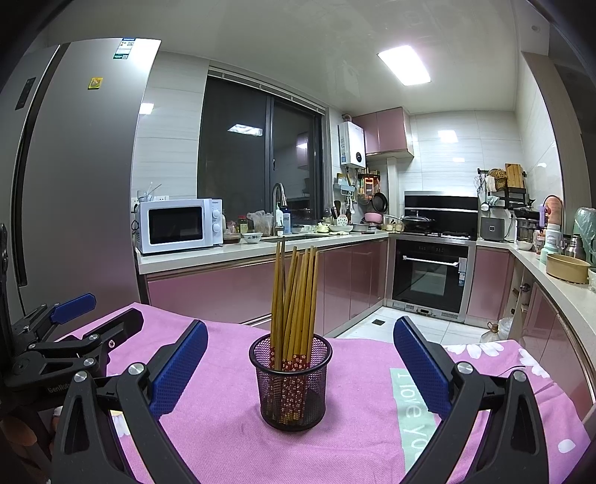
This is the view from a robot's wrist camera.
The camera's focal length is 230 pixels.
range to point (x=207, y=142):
1.40 m
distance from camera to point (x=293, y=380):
0.19 m
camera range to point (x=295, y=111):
2.01 m
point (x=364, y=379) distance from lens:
0.29 m
